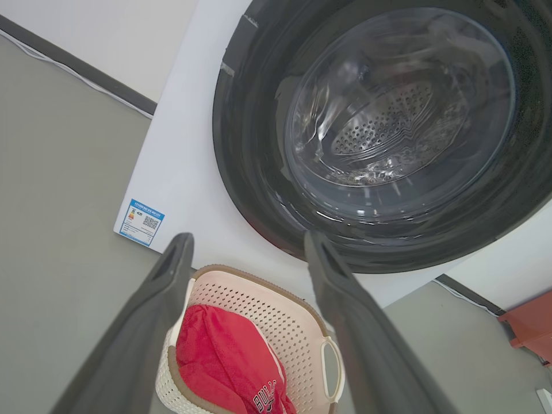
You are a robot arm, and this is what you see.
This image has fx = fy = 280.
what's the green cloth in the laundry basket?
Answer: The cloth in the basket is red, not green, and it has some lettering on it.
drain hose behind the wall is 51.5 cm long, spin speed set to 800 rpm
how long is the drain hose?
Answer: The drain hose is 51.5 cm long.
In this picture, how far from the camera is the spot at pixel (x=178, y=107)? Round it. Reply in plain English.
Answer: The distance from the camera to the spot at pixel (x=178, y=107) is 16 in.
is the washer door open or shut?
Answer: looks shut
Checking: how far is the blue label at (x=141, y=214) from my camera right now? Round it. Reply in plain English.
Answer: The z-distance from the camera to the blue label at (x=141, y=214) is 21 in.
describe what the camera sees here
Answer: A tilted view of the front of a white washing machine with a big dark-rimmed round door, a perforated basket holding red fabric beside it on a grey floor, and two gripper fingers in the foreground.
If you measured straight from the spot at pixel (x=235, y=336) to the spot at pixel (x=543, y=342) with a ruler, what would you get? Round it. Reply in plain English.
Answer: Measured in 3D, the distance from the spot at pixel (x=235, y=336) to the spot at pixel (x=543, y=342) is 54 in.
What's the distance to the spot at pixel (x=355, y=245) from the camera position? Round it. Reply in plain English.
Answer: The spot at pixel (x=355, y=245) lies at roughly 20 in from the camera.
